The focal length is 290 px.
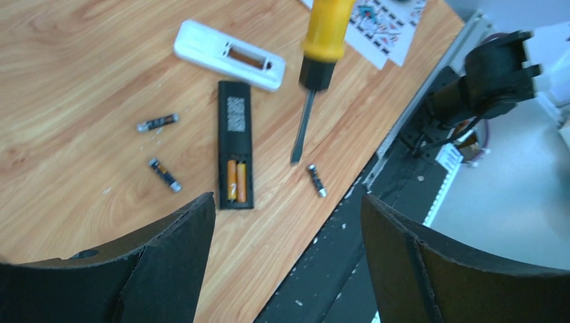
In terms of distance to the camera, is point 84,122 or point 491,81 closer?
point 84,122

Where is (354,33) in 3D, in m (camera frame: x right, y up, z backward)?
(0.102, 0.207, -0.457)

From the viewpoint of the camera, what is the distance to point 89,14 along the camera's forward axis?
315 mm

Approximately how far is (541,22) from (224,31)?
0.622 meters

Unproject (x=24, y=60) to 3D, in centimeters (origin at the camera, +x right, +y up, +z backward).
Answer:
(-26.0, 10.2, -28.2)

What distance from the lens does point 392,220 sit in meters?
0.107

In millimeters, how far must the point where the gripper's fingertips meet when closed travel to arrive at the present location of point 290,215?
201

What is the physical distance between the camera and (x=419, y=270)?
8.2cm

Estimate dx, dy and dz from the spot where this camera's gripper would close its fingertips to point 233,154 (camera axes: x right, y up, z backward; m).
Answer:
(-0.061, 0.028, -0.175)

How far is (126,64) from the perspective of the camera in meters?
0.317

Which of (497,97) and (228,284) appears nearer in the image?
(228,284)

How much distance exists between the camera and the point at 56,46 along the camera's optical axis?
296 mm

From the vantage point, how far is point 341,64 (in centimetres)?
43.3

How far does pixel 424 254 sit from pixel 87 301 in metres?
0.080

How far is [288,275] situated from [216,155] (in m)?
0.159

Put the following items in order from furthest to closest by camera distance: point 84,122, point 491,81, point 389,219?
point 491,81 → point 84,122 → point 389,219

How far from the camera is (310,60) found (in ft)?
0.391

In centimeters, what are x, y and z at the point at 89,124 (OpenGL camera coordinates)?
(-20.2, 4.0, -29.0)

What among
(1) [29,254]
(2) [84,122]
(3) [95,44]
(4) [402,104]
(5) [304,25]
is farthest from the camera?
(4) [402,104]

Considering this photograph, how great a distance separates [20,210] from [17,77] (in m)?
0.128

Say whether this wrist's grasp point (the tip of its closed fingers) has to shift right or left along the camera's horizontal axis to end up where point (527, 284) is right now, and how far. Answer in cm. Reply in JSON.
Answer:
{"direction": "right", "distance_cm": 3.9}

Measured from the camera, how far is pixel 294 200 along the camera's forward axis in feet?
1.155

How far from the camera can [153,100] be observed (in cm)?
31.9

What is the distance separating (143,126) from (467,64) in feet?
1.339

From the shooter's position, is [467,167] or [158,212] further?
[467,167]

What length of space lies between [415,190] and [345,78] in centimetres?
19.2

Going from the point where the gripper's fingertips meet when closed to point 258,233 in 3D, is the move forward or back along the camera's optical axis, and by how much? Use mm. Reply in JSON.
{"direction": "forward", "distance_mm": 177}
